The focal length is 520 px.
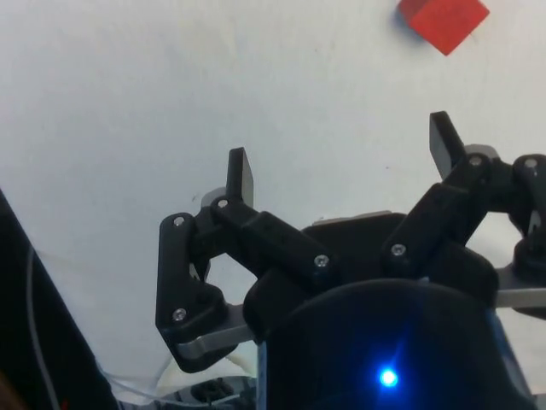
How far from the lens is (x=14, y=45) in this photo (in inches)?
19.78

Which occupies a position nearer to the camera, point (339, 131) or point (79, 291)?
point (339, 131)

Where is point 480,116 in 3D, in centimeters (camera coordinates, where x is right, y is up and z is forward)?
(21.6, 10.2, 54.8)

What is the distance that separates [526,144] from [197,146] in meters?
0.360

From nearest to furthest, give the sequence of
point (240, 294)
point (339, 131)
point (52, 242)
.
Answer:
point (339, 131) < point (52, 242) < point (240, 294)

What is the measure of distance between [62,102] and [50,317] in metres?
0.353

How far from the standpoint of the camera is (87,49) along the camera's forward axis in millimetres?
504

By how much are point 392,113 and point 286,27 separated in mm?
144

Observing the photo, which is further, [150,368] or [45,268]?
[150,368]

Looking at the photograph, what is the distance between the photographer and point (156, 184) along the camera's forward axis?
0.605 m

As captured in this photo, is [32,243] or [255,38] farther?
[32,243]

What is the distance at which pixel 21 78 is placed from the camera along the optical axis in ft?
1.719

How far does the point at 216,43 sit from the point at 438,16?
0.203 metres

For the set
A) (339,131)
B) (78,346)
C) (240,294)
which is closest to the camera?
(339,131)

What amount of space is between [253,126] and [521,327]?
0.503 meters

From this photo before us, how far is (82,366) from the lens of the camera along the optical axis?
855 mm

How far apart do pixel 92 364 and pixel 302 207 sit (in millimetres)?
466

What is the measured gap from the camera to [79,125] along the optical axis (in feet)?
1.825

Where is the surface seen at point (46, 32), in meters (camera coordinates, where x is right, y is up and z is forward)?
(-0.215, 0.171, 0.494)

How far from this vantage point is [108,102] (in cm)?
53.9

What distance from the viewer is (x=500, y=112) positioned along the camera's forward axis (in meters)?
0.545

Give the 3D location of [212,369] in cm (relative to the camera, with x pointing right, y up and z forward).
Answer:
(-9.6, -23.8, 79.9)

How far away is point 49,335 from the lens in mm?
781
